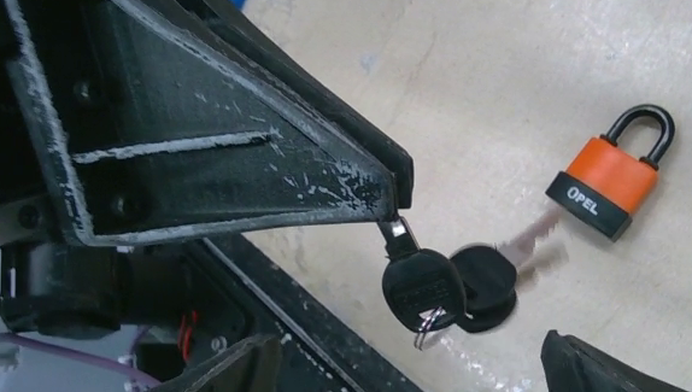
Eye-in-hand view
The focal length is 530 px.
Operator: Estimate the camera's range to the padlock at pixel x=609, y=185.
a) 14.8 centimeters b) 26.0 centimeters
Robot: b) 26.0 centimeters
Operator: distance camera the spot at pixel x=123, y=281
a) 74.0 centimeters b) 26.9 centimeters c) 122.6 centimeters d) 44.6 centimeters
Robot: d) 44.6 centimeters
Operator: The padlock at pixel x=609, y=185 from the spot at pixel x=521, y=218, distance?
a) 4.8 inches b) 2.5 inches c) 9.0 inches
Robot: b) 2.5 inches
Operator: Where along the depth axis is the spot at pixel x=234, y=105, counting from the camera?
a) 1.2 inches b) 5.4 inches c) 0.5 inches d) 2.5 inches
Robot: b) 5.4 inches
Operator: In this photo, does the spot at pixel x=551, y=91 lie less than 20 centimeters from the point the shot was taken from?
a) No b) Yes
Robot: a) No
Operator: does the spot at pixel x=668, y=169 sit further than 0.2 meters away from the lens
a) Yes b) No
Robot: a) Yes
